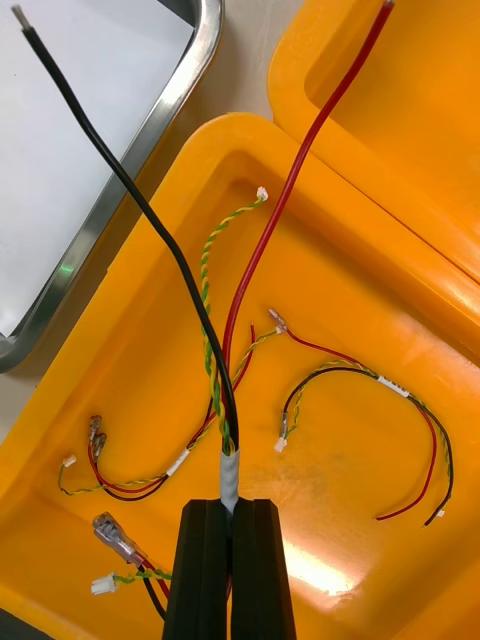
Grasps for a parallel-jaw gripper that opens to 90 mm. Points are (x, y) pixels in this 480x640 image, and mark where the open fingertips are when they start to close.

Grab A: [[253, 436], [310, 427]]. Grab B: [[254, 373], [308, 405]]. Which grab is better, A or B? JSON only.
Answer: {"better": "A", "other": "misses"}

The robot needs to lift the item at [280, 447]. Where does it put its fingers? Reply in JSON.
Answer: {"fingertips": [[263, 419], [297, 436]]}

